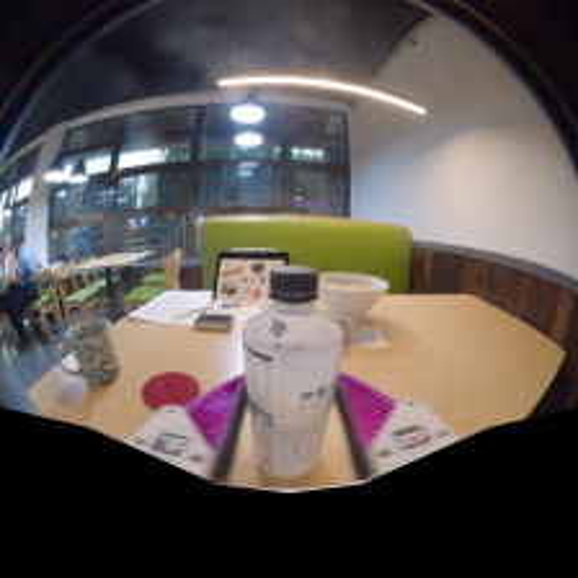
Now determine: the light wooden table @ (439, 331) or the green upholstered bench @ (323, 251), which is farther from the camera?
The green upholstered bench.
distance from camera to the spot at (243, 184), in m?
~2.71 meters.
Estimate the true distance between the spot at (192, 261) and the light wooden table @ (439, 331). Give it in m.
~2.71 meters.
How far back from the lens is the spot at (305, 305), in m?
~0.12 meters.
